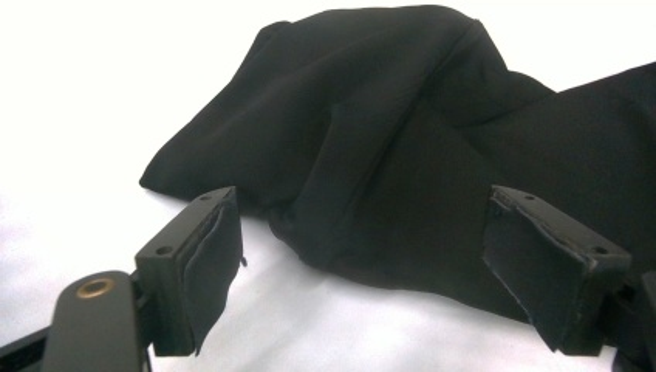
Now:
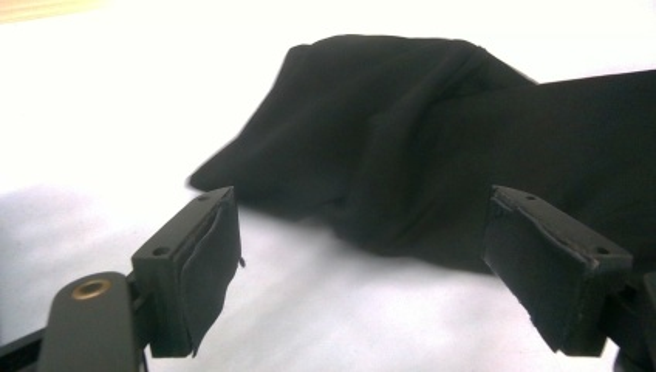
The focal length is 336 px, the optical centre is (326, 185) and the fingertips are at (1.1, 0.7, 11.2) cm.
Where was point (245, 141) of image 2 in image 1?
[198, 131]
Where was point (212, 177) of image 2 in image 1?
[162, 173]
